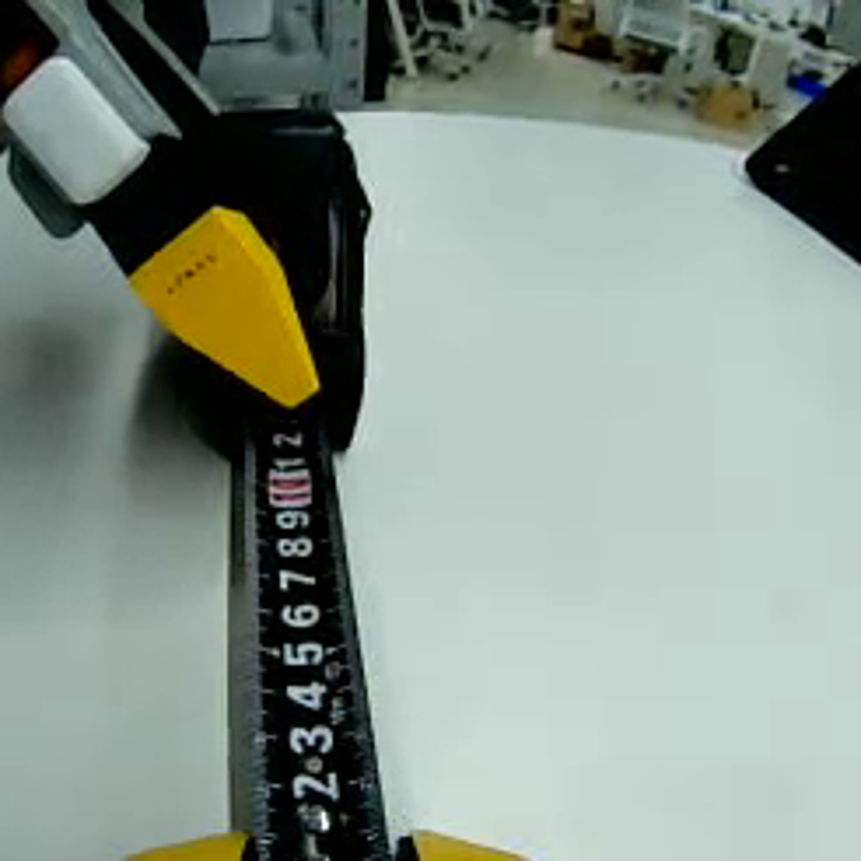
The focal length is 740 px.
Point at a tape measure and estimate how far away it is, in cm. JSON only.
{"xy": [309, 796], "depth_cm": 11.5}
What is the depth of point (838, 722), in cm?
14.7
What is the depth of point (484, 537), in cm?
19.3
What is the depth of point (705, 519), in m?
0.20
